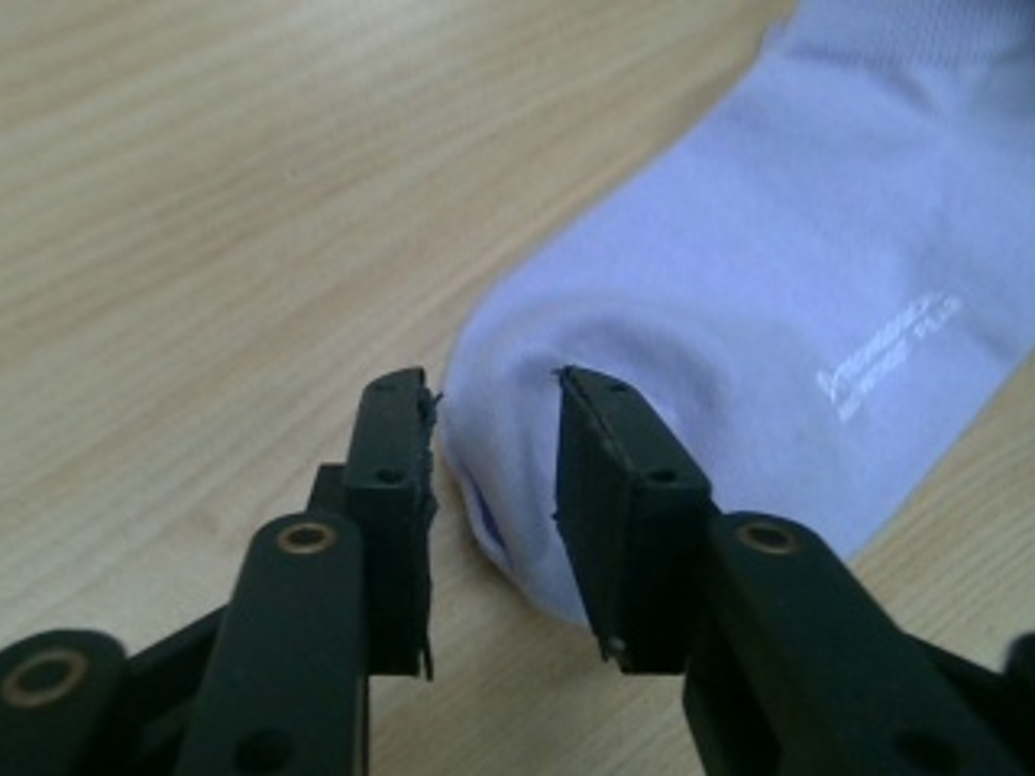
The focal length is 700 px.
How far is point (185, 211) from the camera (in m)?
0.150
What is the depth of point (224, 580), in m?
0.122
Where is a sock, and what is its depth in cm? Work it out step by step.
Location: (816, 279)
Endpoints: (662, 160), (938, 455)
Apparent size = sqrt((938 - 662)^2 + (455 - 160)^2) = 404 px
Physical size ≈ 8.3 cm
Distance from the camera = focal length * physical size / apparent size = 700 * 8.3 / 404 = 14.4 cm
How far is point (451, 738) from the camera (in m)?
0.115
